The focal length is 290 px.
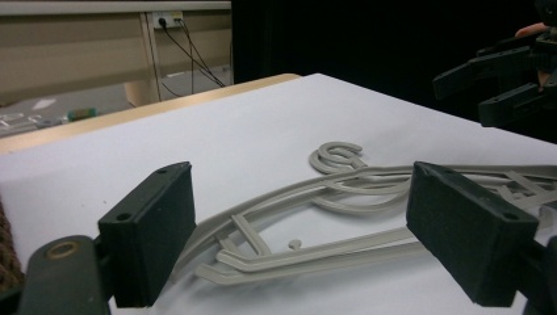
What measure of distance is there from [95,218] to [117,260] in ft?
0.780

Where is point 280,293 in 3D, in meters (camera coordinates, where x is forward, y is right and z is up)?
(0.210, 0.001, -0.100)

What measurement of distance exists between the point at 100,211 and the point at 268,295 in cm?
18.0

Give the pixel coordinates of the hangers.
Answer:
(342,189)

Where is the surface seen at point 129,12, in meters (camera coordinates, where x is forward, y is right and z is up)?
(1.370, -0.723, 0.704)

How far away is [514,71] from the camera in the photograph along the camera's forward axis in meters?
0.271

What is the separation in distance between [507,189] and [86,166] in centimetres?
47.4

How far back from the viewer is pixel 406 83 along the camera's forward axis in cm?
97.5

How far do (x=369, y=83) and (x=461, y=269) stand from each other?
1098 mm

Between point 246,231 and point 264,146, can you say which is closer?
point 246,231

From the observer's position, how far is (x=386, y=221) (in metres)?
0.281

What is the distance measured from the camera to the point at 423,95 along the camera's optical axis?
0.943 metres

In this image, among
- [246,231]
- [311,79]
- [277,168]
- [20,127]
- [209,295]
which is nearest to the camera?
[209,295]

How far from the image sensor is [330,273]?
0.226m

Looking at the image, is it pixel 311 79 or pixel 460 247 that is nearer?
pixel 460 247

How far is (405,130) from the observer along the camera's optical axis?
0.457 m

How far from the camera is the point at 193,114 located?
1.518 ft

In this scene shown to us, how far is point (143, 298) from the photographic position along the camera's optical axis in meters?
0.069
